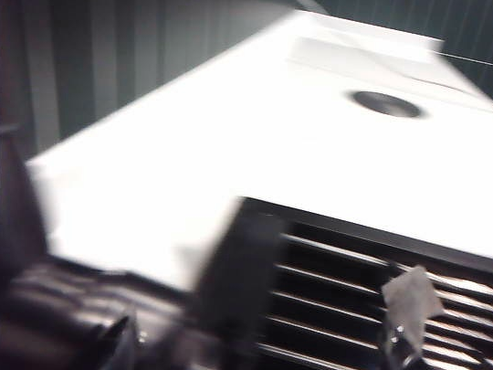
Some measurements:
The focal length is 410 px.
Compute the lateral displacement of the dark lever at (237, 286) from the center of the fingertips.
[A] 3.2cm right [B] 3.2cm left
B
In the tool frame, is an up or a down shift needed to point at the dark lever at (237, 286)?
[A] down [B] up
A
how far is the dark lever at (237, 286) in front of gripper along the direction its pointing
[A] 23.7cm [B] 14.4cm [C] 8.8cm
B
